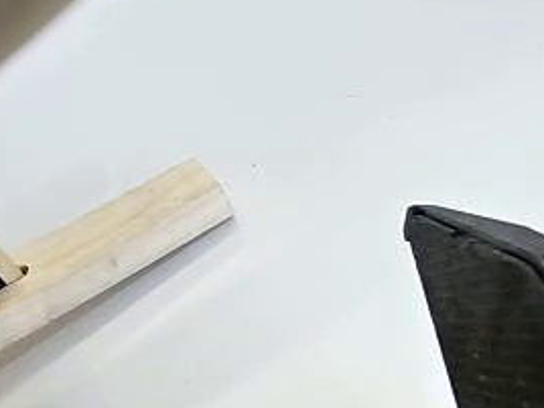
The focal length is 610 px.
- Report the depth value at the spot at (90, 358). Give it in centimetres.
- about 24.2 cm
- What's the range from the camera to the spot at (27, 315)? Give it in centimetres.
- about 25.0 cm
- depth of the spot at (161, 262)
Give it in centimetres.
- about 27.7 cm
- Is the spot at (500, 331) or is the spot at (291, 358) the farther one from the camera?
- the spot at (291, 358)
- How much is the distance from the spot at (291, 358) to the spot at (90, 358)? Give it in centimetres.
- about 8.4 cm
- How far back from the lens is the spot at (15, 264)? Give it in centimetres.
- about 26.1 cm
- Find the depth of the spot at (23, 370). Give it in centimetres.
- about 24.5 cm
